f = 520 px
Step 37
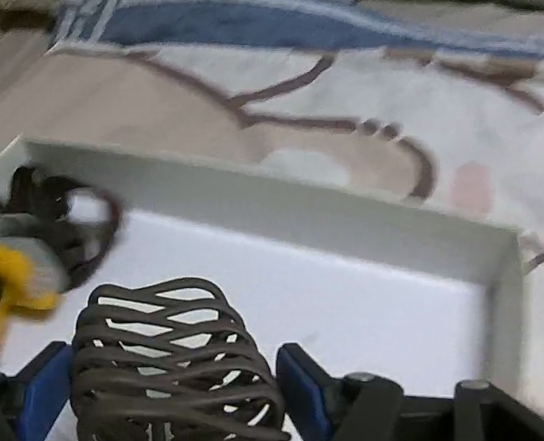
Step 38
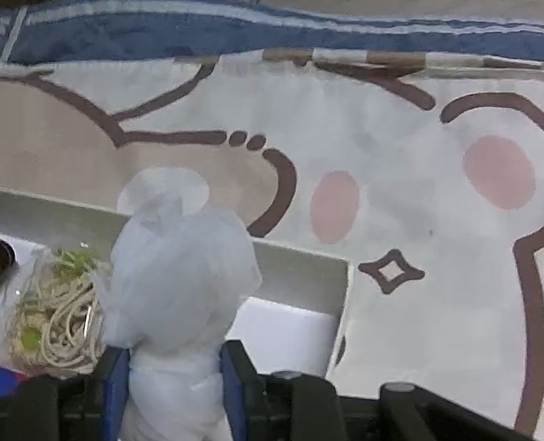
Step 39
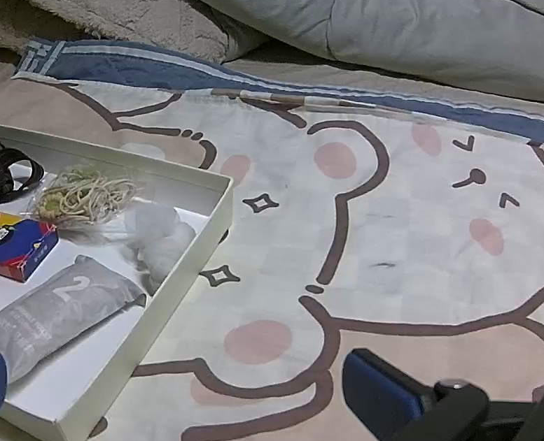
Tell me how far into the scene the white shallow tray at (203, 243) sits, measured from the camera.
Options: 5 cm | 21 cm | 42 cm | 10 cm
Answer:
42 cm
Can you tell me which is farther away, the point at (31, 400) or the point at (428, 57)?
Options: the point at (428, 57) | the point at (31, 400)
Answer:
the point at (428, 57)
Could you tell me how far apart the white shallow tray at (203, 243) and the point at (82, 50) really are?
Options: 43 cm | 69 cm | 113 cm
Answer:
43 cm
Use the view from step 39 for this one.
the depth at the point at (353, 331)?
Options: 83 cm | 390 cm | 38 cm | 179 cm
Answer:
38 cm
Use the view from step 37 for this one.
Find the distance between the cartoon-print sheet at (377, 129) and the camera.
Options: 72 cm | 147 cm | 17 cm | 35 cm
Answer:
35 cm
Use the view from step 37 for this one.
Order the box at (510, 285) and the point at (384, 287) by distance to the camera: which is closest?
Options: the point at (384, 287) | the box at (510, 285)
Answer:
the box at (510, 285)
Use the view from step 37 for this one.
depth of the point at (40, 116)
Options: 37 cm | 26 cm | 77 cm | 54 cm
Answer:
37 cm
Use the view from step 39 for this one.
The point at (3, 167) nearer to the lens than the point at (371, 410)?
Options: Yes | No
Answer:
No
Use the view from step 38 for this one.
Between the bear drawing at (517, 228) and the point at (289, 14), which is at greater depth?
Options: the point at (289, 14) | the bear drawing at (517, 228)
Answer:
the point at (289, 14)
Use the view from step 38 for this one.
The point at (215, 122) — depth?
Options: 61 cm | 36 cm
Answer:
36 cm
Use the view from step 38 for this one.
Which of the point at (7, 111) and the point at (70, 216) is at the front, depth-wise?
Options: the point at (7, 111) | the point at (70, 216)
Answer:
the point at (70, 216)
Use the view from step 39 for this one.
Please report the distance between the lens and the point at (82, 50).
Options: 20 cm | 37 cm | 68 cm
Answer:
68 cm
